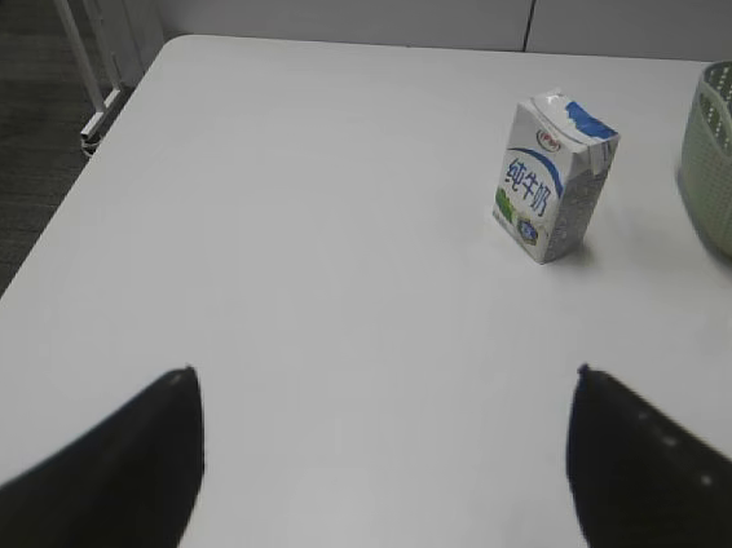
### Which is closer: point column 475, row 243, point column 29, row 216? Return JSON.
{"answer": "point column 475, row 243"}

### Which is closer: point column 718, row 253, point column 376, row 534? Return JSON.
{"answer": "point column 376, row 534"}

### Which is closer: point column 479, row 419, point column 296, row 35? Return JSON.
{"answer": "point column 479, row 419"}

